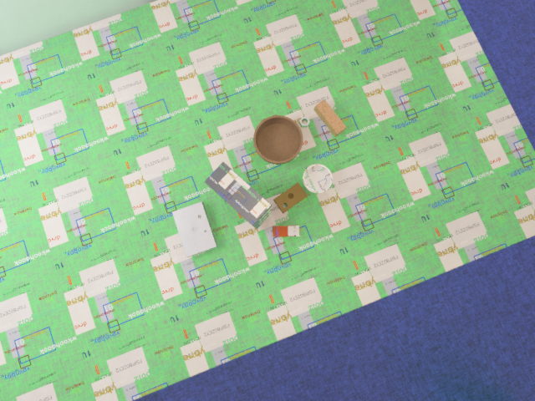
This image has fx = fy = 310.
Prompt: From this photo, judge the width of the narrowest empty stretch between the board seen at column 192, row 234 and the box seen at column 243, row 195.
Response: 4cm

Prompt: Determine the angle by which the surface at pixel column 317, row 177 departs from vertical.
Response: 90°

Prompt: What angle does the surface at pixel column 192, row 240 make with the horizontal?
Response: 0°

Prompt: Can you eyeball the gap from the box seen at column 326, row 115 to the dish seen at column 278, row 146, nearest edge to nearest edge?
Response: 5cm

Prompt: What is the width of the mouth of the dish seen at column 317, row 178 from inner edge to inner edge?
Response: 5cm

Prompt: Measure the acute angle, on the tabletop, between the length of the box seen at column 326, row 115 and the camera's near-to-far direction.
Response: 36°

